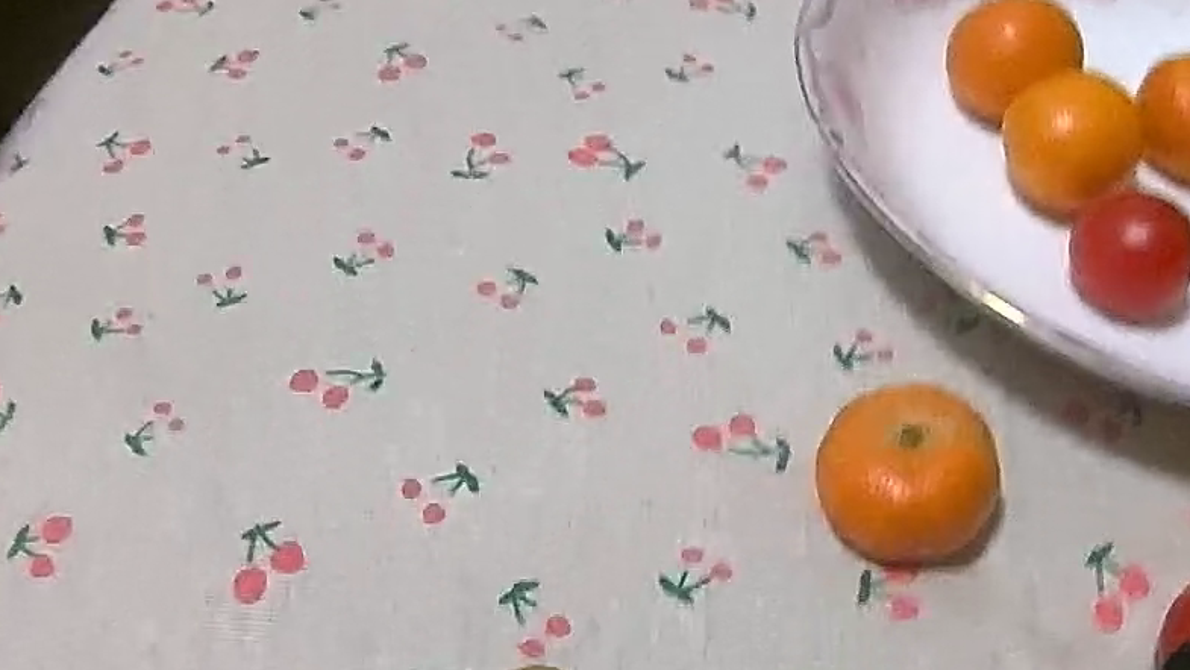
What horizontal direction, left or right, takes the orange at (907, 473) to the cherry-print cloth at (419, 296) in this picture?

left

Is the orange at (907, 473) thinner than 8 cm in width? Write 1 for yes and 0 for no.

1

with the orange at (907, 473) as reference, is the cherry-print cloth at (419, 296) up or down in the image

up

